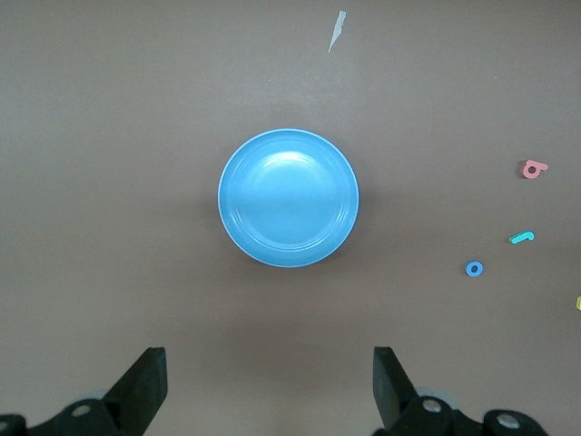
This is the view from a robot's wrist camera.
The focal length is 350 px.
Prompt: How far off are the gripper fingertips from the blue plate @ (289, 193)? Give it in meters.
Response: Roughly 0.363 m

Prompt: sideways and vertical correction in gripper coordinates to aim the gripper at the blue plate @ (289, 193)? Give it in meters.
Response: Right by 0.004 m, up by 0.073 m

